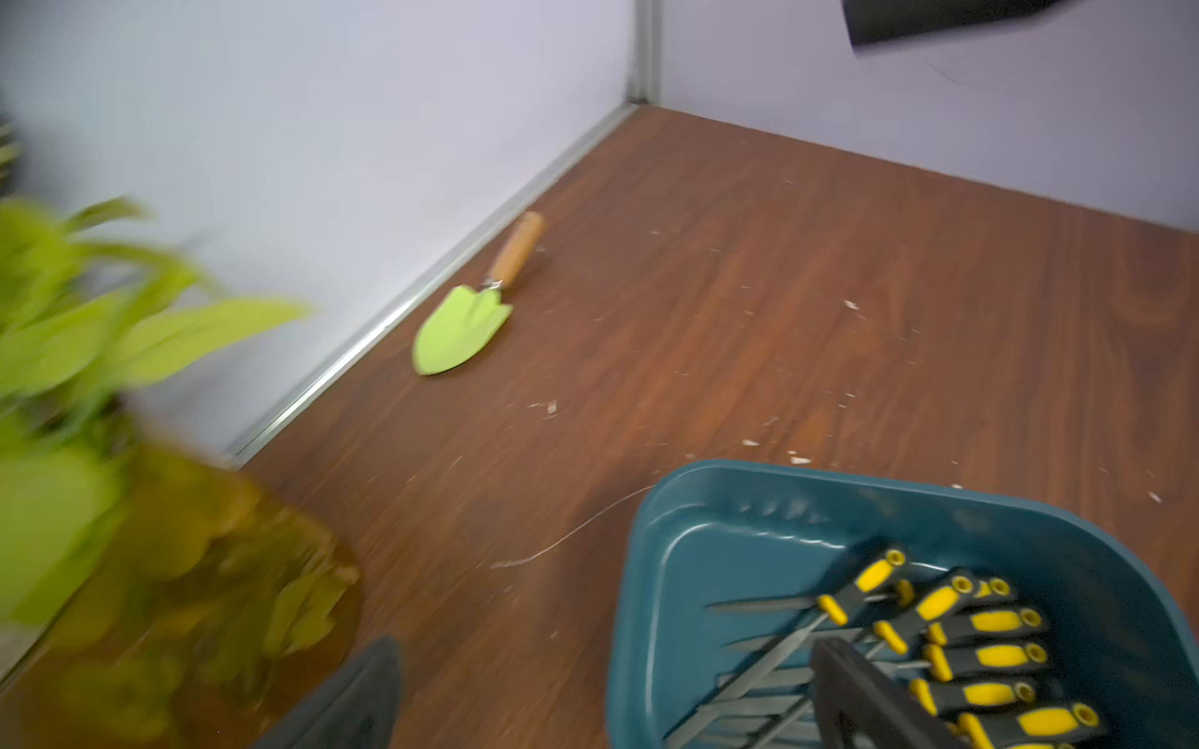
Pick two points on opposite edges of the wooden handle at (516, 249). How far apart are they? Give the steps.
Physical size ≈ 8.1 cm
Edge pixels: (498, 282), (538, 213)
Size in pixels = √((538 − 498)² + (282 − 213)²) = 80 px
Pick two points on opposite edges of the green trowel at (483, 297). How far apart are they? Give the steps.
Physical size ≈ 19.0 cm
Edge pixels: (420, 374), (545, 224)
Size in pixels = √((545 − 420)² + (374 − 224)²) = 195 px
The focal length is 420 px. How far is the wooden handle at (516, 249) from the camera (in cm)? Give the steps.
Distance from the camera = focal length × physical size ÷ size in pixels = 420 × 8.1 ÷ 80 = 42.5 cm
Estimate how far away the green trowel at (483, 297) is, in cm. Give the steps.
Distance from the camera = focal length × physical size ÷ size in pixels = 420 × 19.0 ÷ 195 = 40.9 cm
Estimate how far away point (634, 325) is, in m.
0.384
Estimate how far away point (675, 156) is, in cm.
52.0
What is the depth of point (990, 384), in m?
0.321
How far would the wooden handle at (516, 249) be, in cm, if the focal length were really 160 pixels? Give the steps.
Distance from the camera = focal length × physical size ÷ size in pixels = 160 × 8.1 ÷ 80 = 16.2 cm
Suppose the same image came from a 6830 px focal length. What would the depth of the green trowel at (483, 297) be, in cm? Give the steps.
Distance from the camera = focal length × physical size ÷ size in pixels = 6830 × 19.0 ÷ 195 = 665.5 cm
